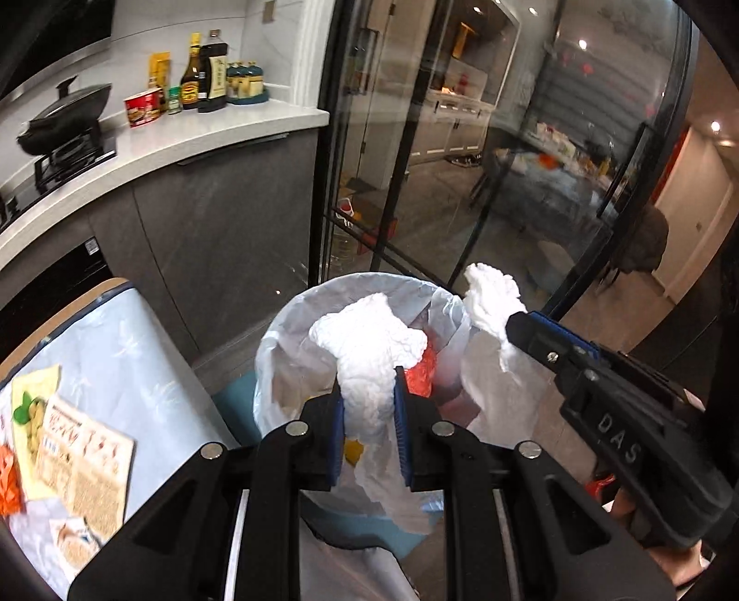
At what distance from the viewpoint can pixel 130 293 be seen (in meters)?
0.25

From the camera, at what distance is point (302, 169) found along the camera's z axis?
0.73 metres

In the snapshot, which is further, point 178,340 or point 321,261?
point 321,261

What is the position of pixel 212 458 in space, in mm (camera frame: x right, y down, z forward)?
(-44, 44, 61)

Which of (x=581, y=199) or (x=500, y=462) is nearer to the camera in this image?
(x=500, y=462)

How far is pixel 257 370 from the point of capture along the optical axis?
0.22 metres

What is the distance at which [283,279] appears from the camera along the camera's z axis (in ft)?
3.30

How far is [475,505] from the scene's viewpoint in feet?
0.15

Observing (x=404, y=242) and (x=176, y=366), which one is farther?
(x=404, y=242)

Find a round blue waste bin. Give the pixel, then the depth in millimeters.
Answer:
(240, 402), 451 millimeters

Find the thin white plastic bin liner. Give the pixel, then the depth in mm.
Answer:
(287,352), 263 mm

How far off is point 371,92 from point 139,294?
2.175ft

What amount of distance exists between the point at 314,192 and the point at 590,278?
2.579 feet

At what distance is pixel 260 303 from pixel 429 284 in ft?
2.64

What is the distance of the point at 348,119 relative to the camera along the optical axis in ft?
2.20

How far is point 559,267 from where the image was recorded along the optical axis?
1.611 feet

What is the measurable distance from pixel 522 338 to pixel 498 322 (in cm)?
1.8

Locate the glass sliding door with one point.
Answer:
(462,162)

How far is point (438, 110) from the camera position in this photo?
49.2cm

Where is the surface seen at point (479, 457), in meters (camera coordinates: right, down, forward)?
(0.029, 0.042, 0.063)
